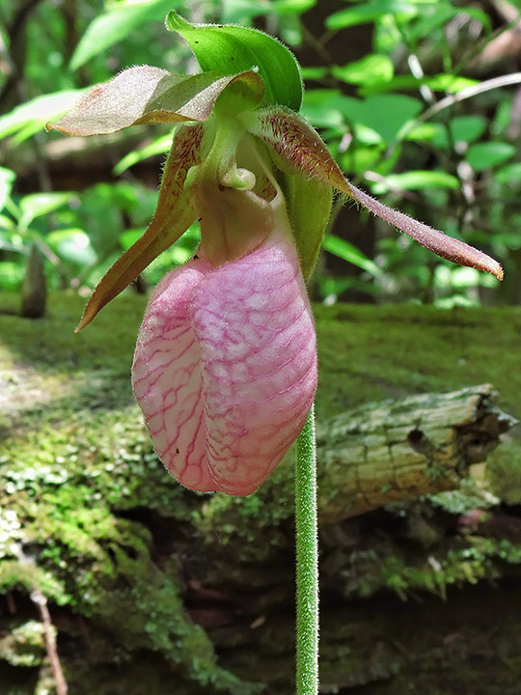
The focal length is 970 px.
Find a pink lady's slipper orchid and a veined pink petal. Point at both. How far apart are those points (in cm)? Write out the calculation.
Pink lady's slipper orchid: pixel (242, 256), depth ≈ 20.6 cm
Veined pink petal: pixel (227, 367), depth ≈ 19.0 cm
Offset in the image plane ≈ 2.3 cm
Depth offset = 20.6 − 19.0 = 1.6 cm
Straight-line distance = √(offset in the image plane² + depth offset²) = √(2.3² + 1.6²) = 2.8 cm
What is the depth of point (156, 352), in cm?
20.5
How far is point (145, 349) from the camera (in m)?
0.207
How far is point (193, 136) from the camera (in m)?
0.214
